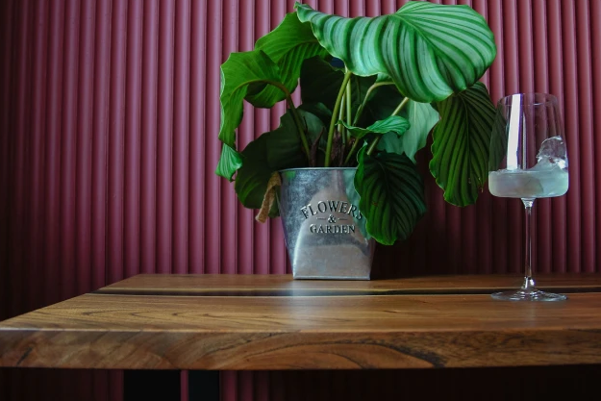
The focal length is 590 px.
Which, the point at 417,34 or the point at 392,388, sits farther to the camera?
the point at 392,388

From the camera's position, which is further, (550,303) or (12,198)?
(12,198)

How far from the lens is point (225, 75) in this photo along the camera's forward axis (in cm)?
84

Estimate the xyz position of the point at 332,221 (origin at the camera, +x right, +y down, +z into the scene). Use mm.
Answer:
(48, 32, 898)

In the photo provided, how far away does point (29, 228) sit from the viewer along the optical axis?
114 cm

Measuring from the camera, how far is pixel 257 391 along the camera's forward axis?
1.12 metres

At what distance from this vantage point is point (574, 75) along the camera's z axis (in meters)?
1.19

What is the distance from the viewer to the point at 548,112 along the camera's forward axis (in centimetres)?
69

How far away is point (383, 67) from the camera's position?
2.21 feet

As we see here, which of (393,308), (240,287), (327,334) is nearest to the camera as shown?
(327,334)

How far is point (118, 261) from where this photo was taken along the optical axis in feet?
3.76

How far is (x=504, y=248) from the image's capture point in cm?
116

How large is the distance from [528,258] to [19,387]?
95 centimetres

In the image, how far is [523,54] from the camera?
46.7 inches

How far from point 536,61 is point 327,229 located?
61 cm

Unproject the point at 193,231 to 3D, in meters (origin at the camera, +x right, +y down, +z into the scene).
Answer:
(-0.21, 0.06, 1.15)

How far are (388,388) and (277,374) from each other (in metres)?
0.21

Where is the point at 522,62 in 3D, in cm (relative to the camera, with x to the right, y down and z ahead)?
(45, -28, 119)

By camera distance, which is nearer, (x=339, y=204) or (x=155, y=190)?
(x=339, y=204)

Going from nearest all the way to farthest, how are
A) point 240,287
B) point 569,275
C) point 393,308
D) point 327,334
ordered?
1. point 327,334
2. point 393,308
3. point 240,287
4. point 569,275

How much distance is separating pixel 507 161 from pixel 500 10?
0.61 meters

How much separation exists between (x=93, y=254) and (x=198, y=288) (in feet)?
1.35

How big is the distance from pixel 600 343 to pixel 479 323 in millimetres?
98
